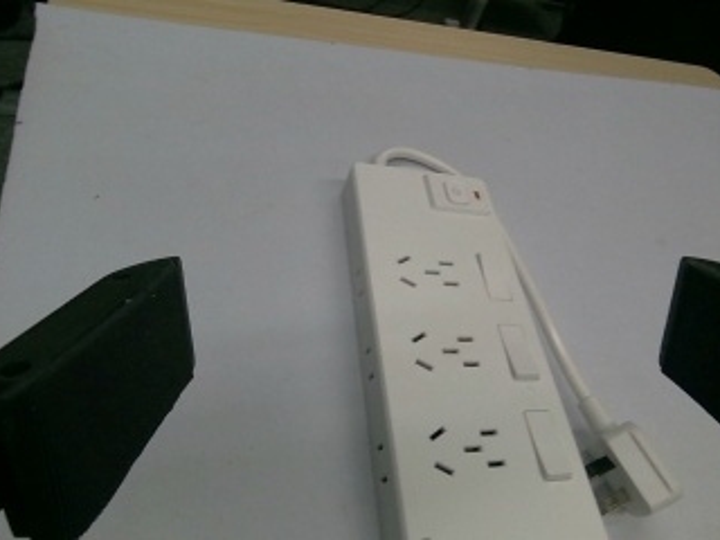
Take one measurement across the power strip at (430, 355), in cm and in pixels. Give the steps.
Real span ~ 8.9 cm
Edges: (363, 365), (541, 341)
Span in pixels = sqrt((541 - 363)**2 + (365 - 341)**2) = 180 px
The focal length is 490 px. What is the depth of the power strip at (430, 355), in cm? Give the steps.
Distance from the camera = focal length * real span / span in pixels = 490 * 8.9 / 180 = 24.2 cm
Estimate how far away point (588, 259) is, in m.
0.33
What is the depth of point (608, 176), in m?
0.40
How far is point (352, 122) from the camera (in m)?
0.34
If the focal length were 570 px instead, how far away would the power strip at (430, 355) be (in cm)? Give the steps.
Distance from the camera = focal length * real span / span in pixels = 570 * 8.9 / 180 = 28.2 cm
